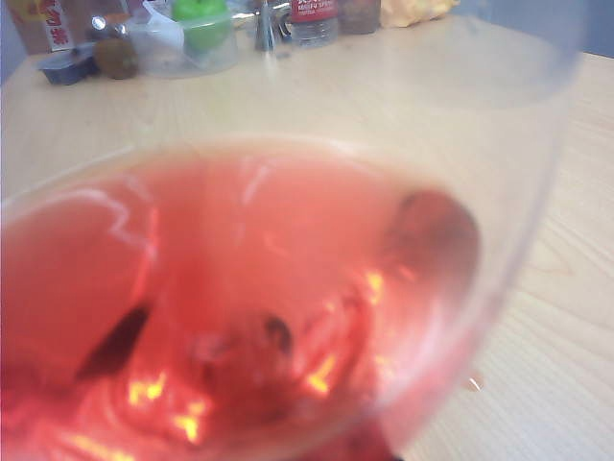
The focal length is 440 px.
Does the surface at [497, 399] appear deeper in the image than the surface at [321, 24]?
[a] No
[b] Yes
Answer:
a
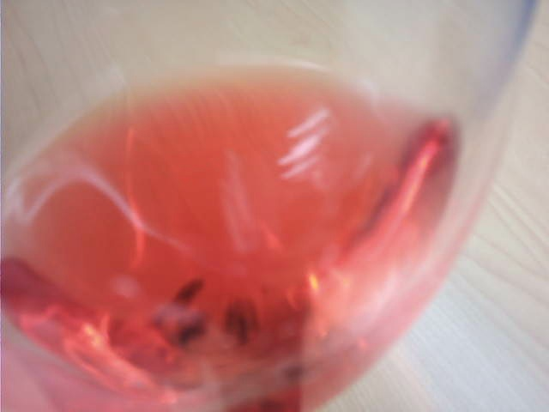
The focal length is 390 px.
Does the surface at [314, 71] appear deeper in the image than the surface at [232, 340]?
[a] No
[b] Yes
Answer:
b
